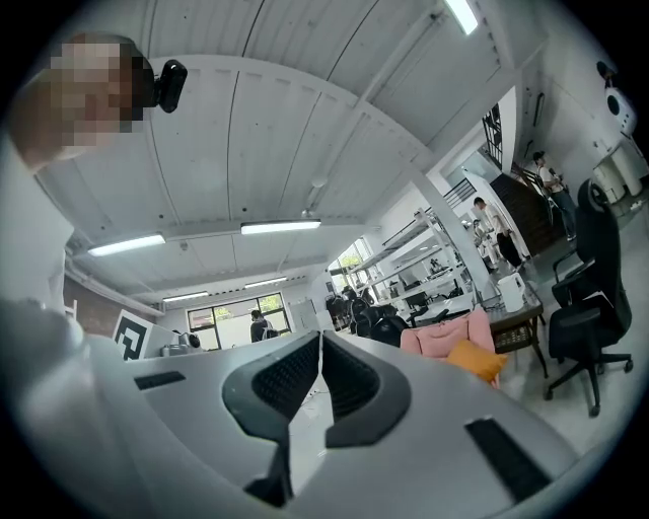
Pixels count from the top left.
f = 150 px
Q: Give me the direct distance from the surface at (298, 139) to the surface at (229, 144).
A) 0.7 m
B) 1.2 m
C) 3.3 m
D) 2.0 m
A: A
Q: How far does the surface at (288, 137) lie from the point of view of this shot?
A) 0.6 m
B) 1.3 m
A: B
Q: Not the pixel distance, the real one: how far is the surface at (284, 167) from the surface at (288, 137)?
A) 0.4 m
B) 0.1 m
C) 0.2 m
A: A
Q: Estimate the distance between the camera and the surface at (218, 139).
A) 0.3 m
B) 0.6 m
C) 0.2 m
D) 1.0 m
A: D
